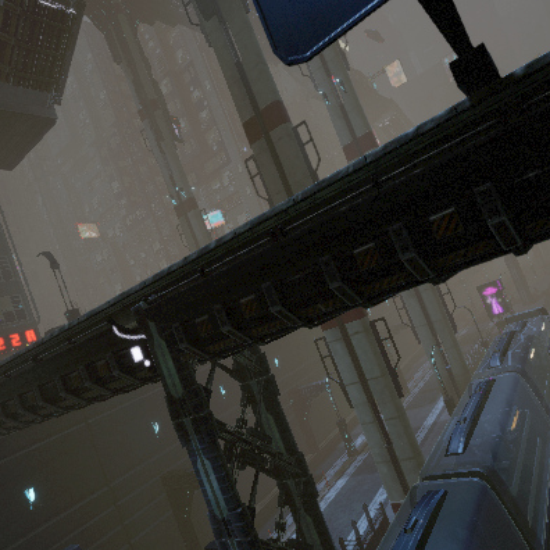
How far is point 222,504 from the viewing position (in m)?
10.4

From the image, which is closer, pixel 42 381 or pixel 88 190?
pixel 42 381

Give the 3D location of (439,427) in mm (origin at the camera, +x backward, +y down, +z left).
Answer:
(-28010, 9828, -10689)

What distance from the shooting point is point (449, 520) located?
11782 millimetres

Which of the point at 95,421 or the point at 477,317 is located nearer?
the point at 95,421

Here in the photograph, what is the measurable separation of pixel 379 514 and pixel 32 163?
82.8 metres

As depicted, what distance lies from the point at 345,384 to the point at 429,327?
10.4 m

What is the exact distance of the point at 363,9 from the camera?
166 inches

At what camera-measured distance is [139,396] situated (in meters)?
24.5

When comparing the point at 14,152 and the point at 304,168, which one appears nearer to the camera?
the point at 304,168

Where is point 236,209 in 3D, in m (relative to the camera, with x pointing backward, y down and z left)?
(-59.39, -8.71, 4.87)

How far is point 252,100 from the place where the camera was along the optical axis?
1981 cm

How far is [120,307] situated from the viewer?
1101cm

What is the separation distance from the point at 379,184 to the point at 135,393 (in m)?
21.1

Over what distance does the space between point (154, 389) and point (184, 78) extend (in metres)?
49.2

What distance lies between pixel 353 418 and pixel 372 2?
3668 centimetres

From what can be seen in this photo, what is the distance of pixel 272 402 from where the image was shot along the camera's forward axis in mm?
12557

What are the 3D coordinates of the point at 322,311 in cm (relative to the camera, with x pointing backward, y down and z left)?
(-834, 70, -93)

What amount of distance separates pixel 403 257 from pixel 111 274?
73.2m

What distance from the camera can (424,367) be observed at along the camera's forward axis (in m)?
44.8

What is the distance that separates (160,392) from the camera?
25307 mm

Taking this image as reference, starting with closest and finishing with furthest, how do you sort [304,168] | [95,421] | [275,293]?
[275,293], [304,168], [95,421]

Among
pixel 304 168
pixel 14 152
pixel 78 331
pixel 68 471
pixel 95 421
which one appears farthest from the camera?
pixel 14 152
